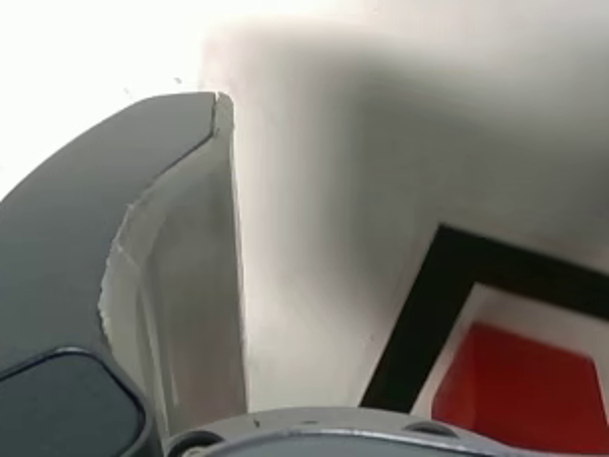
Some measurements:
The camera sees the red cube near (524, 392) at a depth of 10 in.
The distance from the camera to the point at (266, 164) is 9 in.
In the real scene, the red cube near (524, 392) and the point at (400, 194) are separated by 3 in, point to point.
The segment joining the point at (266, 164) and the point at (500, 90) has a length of 3 in.
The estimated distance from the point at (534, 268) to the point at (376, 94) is 3 in.
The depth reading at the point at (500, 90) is 8 in.
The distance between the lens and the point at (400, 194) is 9 in.
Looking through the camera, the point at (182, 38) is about 9 in away.
